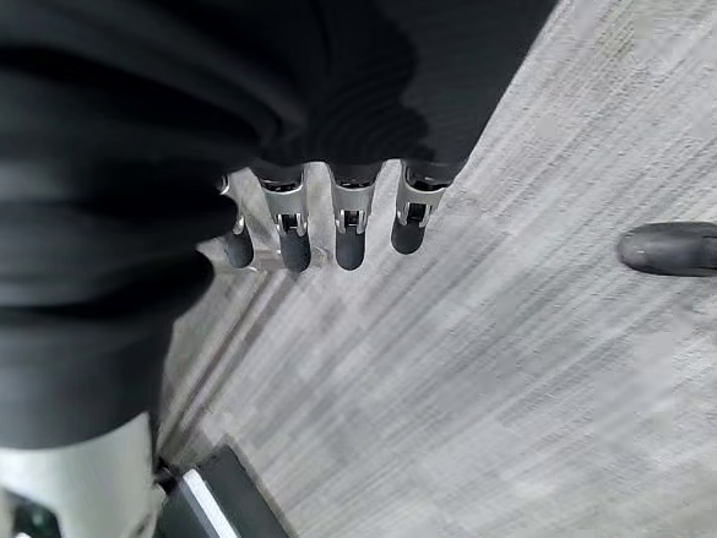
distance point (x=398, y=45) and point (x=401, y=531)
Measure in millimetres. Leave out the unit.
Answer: 967
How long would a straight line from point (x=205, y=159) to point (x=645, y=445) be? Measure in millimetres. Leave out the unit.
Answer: 699
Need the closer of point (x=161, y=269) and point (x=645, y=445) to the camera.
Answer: point (x=161, y=269)
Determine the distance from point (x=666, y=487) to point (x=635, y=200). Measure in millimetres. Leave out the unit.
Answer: 401
